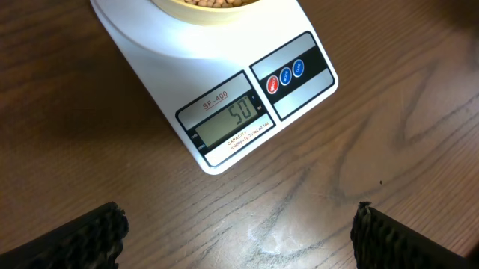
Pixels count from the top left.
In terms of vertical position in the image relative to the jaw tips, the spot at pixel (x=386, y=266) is further down.
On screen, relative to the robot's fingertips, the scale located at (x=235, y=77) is higher.
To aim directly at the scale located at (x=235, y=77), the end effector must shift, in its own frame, up.
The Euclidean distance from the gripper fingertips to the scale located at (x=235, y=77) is 13 cm.
